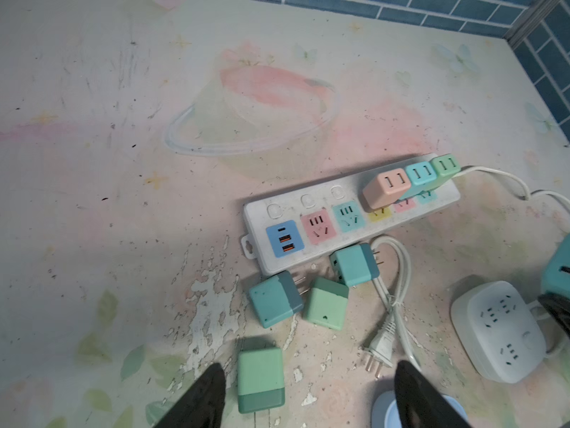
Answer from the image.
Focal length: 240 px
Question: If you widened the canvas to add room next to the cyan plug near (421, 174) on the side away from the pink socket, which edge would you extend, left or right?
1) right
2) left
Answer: 1

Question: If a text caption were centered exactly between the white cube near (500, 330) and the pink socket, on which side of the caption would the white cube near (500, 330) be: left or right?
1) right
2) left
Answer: 1

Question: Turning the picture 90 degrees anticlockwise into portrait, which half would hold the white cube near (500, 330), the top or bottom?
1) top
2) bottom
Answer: 1

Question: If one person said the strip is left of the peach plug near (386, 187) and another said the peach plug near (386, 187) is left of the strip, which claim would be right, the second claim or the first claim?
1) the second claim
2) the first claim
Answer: 2

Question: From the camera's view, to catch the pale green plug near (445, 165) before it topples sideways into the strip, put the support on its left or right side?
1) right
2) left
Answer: 2

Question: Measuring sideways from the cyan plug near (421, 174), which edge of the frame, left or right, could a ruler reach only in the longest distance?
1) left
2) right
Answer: 1

